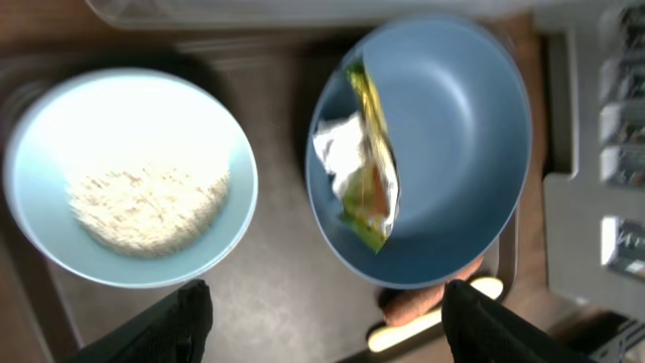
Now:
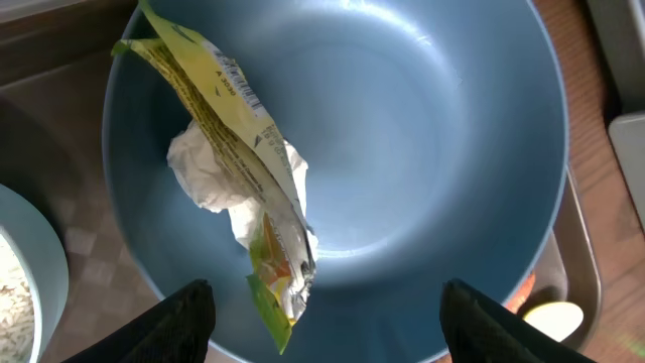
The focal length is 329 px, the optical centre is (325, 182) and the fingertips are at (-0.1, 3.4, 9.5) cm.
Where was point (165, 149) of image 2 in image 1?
[316, 124]
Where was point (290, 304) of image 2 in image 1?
[385, 228]
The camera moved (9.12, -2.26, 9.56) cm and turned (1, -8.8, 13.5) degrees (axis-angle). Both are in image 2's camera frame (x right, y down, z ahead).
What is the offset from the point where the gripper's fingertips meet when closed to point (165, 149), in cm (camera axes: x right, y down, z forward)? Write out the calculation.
Same point in image 1: (316, 124)
Lens distortion: small
With the camera's turn undone = (316, 124) rotated by (-1, 8.8, -13.5) degrees = (354, 127)
Shift in x = 354 - 165 = 189 px
Pixels from centre = 354 - 325 = 29 px
Depth = (focal length * move right - pixels from centre * move ahead) / shift = (329 * 9.12 - 29 * 9.56) / 189 = (3000.48 - 277.24) / 189 = 2723.24 / 189 = 14.4 cm
Right of the camera = (x - centre x) * depth / focal length = (165 - 325) * 14.4 / 329 = -7.0 cm
Down from the camera = (y - centre y) * depth / focal length = (149 - 182) * 14.4 / 329 = -1.4 cm
Offset = (right, down, depth) - fingertips = (-7.0, -1.4, 14.4) - (-0.1, 3.4, 9.5) = (-6.9, -4.8, 4.9) cm
Between the fingers? no
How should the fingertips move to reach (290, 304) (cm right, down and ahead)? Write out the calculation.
Same point in image 1: (385, 228)
Lens distortion: small
With the camera's turn undone = (385, 228) rotated by (-1, 8.8, -13.5) degrees = (449, 214)
Shift in x = 449 - 290 = 159 px
Pixels from centre = 449 - 325 = 124 px
Depth = (focal length * move right - pixels from centre * move ahead) / shift = (329 * 9.12 - 124 * 9.56) / 159 = (3000.48 - 1185.44) / 159 = 1815.04 / 159 = 11.4 cm
Right of the camera = (x - centre x) * depth / focal length = (290 - 325) * 11.4 / 329 = -1.2 cm
Down from the camera = (y - centre y) * depth / focal length = (304 - 182) * 11.4 / 329 = 4.2 cm
Offset = (right, down, depth) - fingertips = (-1.2, 4.2, 11.4) - (-0.1, 3.4, 9.5) = (-1.1, 0.8, 1.9) cm
Between the fingers? maybe
